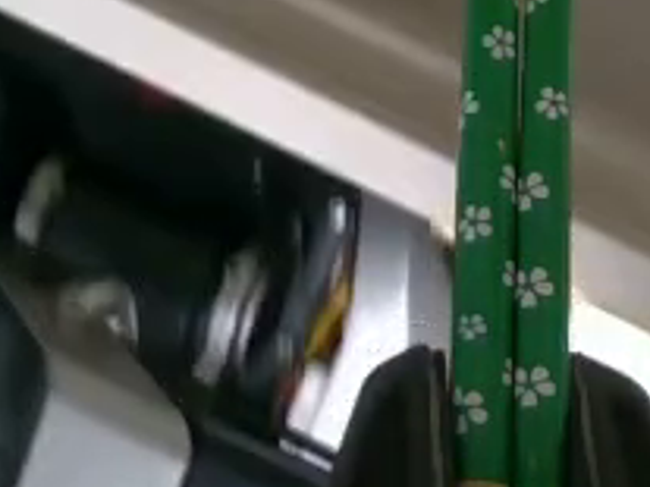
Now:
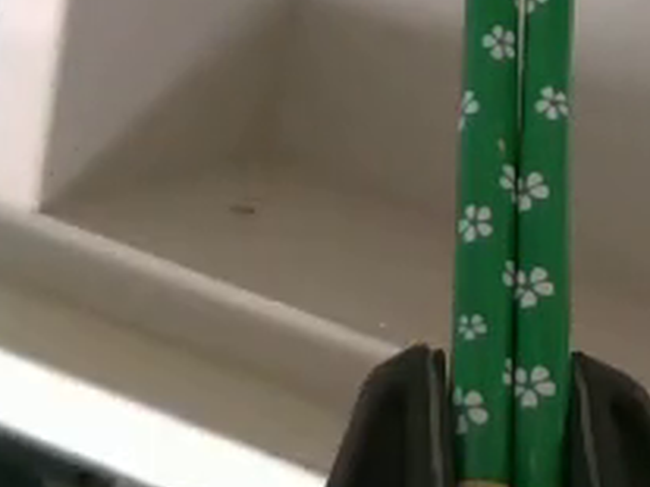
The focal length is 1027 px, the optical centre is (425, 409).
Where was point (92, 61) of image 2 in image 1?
out of view
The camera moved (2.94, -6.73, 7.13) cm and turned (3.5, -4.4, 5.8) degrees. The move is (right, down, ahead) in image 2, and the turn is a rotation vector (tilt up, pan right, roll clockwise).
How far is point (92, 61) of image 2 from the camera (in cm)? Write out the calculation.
Same point in image 1: out of view, so can't triangulate
Depth ≈ 24.8 cm
